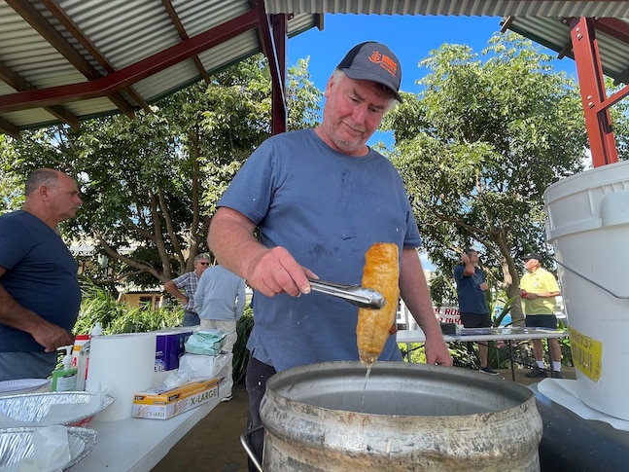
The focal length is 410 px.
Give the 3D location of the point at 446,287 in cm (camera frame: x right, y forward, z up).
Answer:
(422, 1293, -164)

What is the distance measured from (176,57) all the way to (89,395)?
11.1 feet

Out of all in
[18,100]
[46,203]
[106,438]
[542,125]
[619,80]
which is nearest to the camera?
[106,438]

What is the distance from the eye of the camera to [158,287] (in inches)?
552

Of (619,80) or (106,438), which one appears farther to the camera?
(619,80)

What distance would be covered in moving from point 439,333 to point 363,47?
3.54 feet

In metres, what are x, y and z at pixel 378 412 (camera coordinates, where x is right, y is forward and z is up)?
(0.16, 0.99, -0.42)

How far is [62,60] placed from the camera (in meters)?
3.60

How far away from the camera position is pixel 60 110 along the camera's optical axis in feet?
13.7

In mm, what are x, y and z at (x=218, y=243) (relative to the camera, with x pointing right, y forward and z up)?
(-278, 1210, -23)

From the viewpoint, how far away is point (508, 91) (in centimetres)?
1062

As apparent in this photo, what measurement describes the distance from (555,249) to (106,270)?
13.6m

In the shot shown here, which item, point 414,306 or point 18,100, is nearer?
point 414,306

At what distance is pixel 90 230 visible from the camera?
11.2 meters

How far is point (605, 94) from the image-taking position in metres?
3.69

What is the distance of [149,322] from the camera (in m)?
7.06

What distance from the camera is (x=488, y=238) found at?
12008 mm

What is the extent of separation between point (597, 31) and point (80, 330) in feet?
26.5

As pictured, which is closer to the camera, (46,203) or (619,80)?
(46,203)

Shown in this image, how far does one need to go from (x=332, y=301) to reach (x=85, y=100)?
3.95m

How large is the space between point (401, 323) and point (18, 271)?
6973 millimetres

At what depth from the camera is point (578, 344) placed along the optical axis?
1076mm

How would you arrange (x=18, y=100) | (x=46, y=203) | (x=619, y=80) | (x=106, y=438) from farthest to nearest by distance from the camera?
(x=619, y=80) → (x=18, y=100) → (x=46, y=203) → (x=106, y=438)
